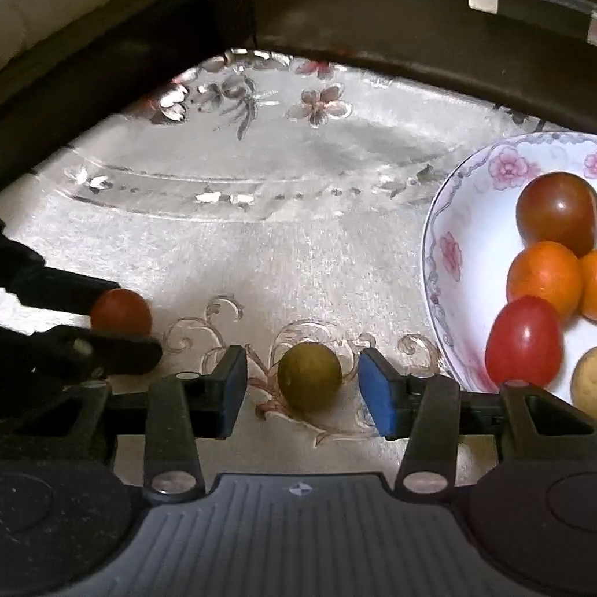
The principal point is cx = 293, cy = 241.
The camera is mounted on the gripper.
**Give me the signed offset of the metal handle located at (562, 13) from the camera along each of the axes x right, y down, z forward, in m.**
(0.138, -0.127, 0.170)

